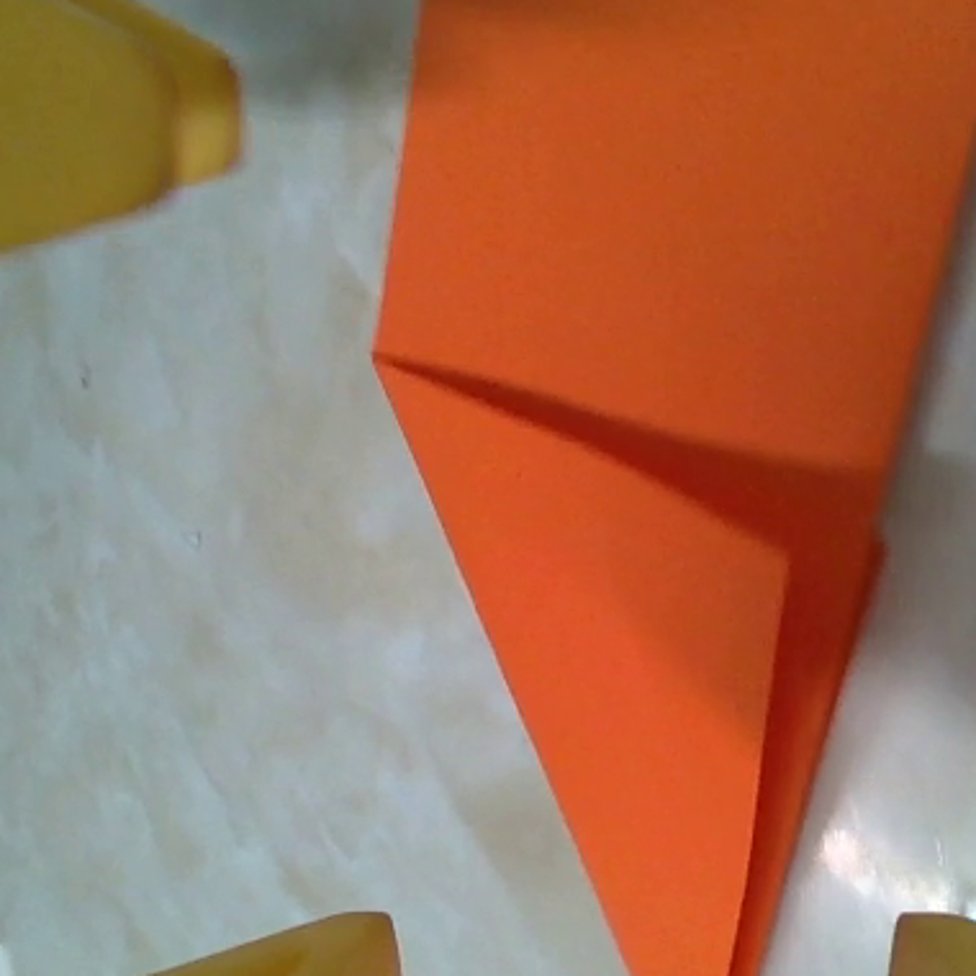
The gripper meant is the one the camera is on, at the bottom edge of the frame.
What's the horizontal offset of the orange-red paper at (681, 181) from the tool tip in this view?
Right: 0.6 cm
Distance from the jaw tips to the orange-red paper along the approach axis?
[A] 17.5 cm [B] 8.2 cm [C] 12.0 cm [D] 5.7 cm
B
